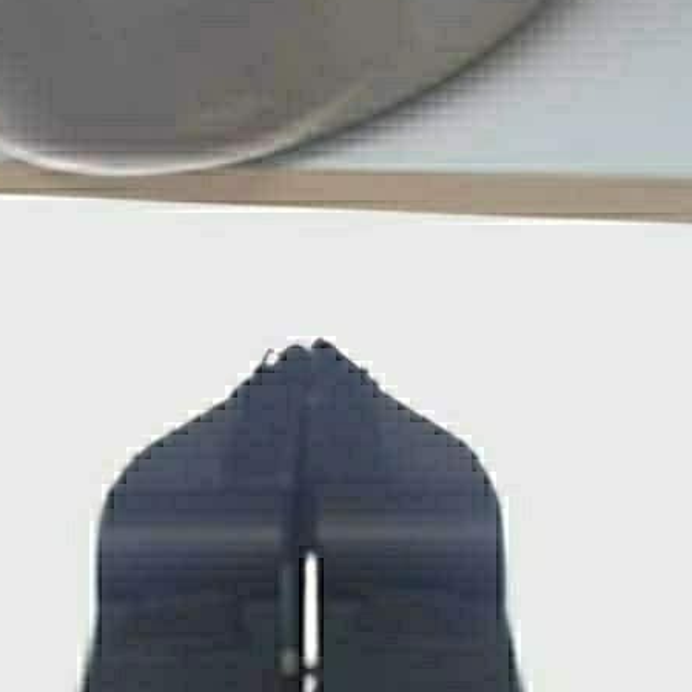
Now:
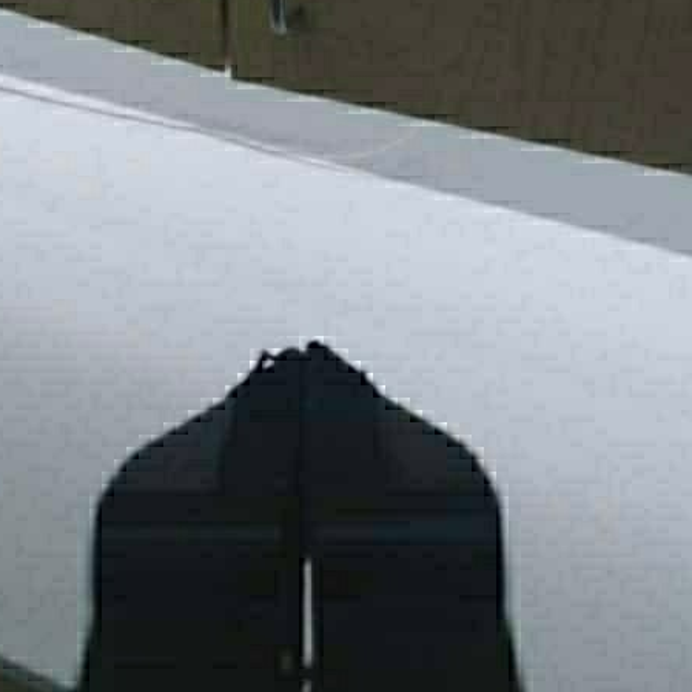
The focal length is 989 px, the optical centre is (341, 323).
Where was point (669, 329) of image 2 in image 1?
out of view
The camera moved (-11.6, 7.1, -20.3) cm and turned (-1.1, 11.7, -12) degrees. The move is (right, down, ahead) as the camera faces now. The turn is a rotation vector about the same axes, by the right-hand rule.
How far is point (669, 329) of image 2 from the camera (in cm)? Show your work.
In image 1: out of view, so can't triangulate
Depth ≈ 78.4 cm
